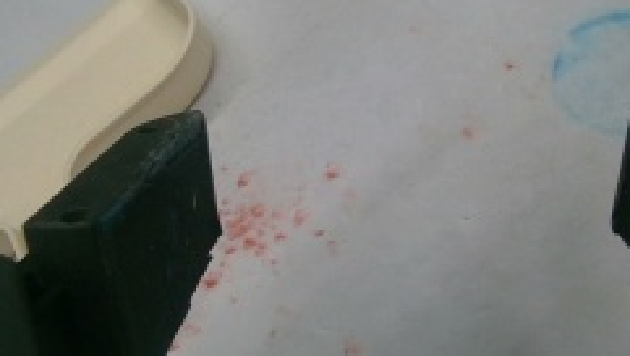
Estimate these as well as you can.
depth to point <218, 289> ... 7 in
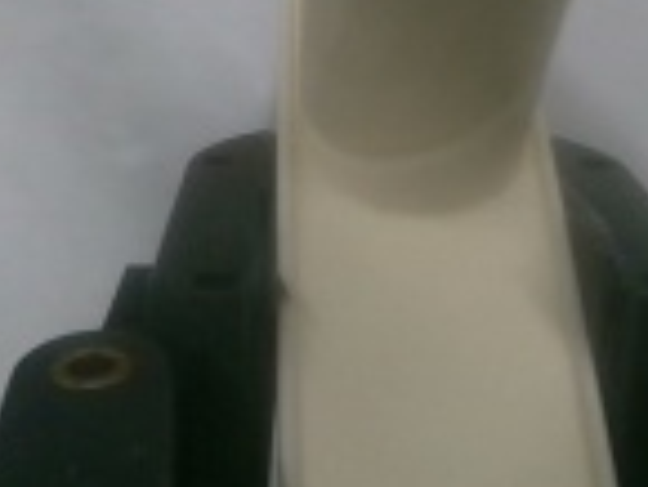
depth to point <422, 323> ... 3 in
